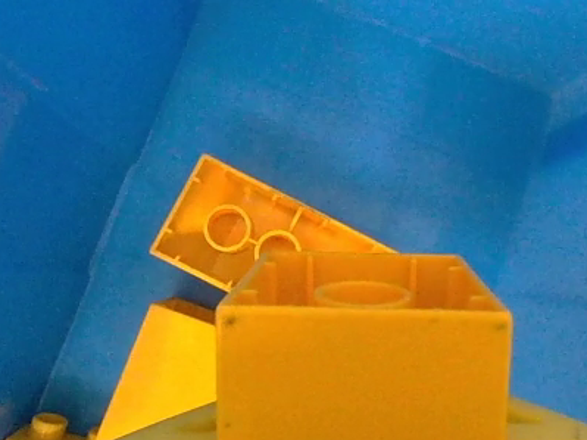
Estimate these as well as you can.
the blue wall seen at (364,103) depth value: 19.2 centimetres
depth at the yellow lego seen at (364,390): 5.7 centimetres
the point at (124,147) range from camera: 17.3 centimetres
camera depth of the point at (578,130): 16.8 centimetres
